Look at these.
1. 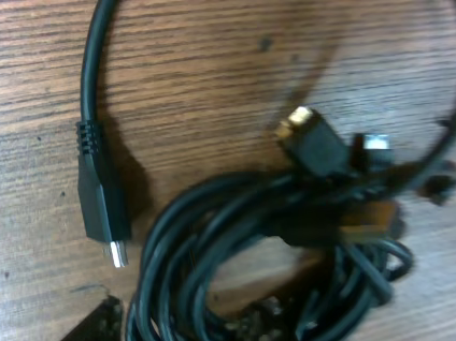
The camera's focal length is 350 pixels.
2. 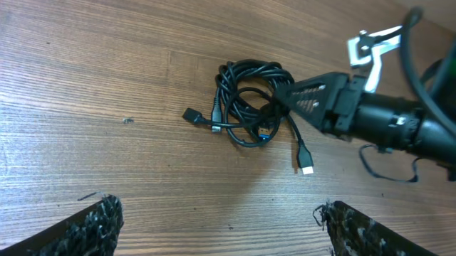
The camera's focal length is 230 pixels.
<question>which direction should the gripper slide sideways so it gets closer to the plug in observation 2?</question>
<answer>right</answer>
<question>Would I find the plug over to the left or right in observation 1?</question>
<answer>left</answer>
